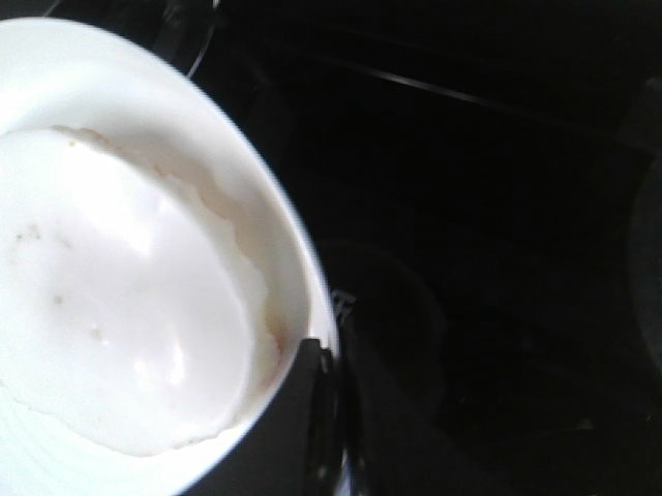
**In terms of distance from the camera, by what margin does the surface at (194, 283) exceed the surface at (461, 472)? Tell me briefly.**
Looks like 5.8 centimetres.

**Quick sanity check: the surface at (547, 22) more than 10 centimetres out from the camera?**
yes

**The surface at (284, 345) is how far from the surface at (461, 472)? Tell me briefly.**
Straight line: 6.6 centimetres.

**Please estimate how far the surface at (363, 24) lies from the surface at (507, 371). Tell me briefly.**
I get 19.5 centimetres.

